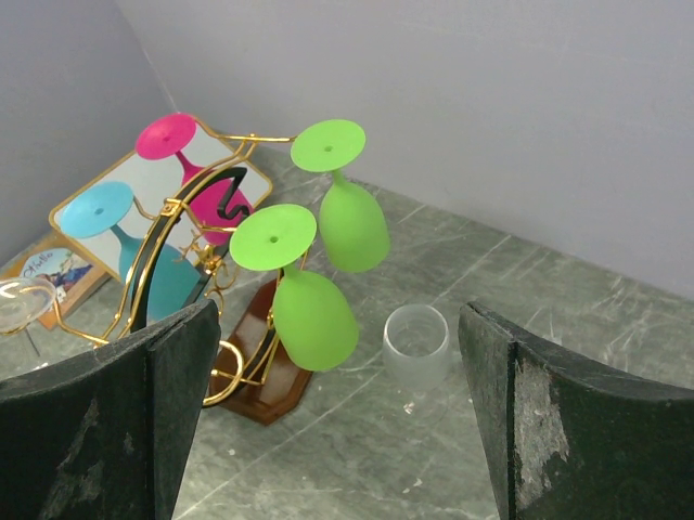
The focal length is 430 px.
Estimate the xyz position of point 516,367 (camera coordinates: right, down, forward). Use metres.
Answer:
(0.036, 0.025, 0.094)

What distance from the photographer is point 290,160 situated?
0.859 m

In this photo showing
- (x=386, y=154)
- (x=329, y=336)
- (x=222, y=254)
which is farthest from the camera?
(x=386, y=154)

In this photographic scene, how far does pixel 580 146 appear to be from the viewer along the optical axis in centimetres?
50.0

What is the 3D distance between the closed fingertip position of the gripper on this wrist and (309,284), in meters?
0.252

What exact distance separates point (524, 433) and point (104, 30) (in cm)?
101.7

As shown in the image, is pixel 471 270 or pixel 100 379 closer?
pixel 100 379

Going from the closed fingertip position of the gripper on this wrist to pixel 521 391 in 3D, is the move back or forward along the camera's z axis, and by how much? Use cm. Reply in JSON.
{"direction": "back", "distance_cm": 5.8}

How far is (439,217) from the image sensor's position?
71.0cm

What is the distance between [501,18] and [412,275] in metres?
0.351

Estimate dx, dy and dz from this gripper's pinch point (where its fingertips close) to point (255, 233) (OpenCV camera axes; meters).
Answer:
(-0.079, -0.036, 0.203)

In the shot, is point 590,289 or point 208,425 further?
point 590,289

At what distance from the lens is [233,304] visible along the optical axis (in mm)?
660

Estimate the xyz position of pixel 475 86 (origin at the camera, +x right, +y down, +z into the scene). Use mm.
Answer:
(148, -211, 523)

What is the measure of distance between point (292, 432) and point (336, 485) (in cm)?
8.4

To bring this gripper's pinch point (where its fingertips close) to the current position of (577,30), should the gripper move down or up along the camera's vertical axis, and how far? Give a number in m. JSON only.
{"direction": "up", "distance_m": 0.239}

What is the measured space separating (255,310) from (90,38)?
635 mm

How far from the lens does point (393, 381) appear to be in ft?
1.803

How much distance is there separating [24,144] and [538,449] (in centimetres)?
98.1

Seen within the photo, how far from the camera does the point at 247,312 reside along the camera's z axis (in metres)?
0.636

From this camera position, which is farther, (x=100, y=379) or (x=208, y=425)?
(x=208, y=425)

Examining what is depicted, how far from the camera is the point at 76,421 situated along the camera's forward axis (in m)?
0.074

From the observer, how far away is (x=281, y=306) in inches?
16.09

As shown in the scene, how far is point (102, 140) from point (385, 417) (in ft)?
2.663

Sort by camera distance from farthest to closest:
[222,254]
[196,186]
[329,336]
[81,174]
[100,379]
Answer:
1. [81,174]
2. [222,254]
3. [329,336]
4. [196,186]
5. [100,379]

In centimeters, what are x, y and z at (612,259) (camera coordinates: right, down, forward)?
(35.9, 0.4, 59.1)

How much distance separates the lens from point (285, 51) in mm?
669
